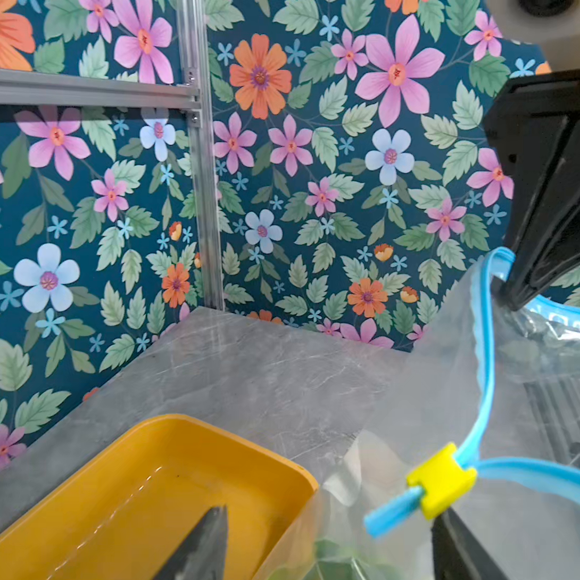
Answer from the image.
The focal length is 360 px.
How much space is there between your fingertips and the yellow tray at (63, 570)? 0.416 m
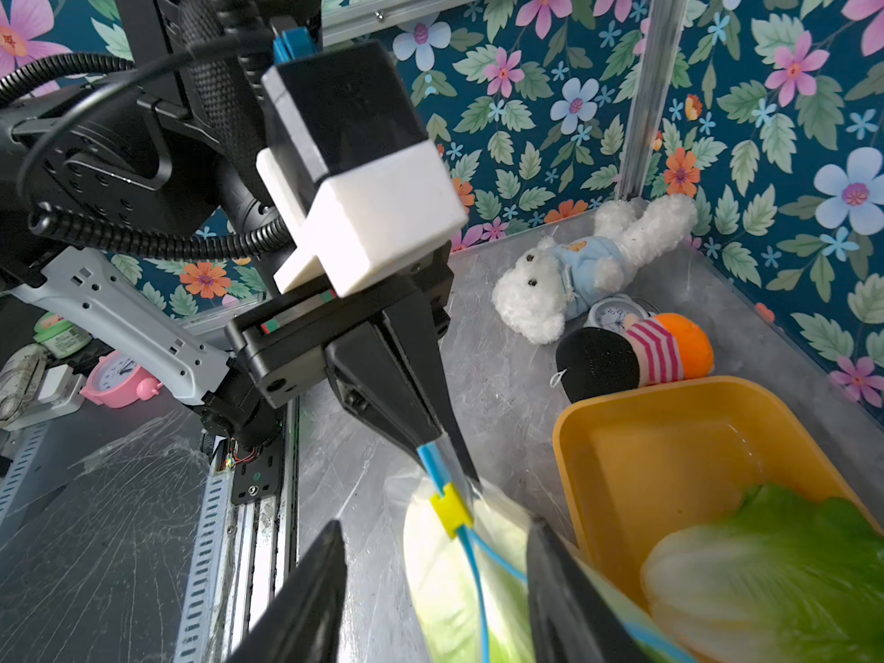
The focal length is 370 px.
How much space is there between your fingertips and the cabbage at (779, 585)? 0.378 m
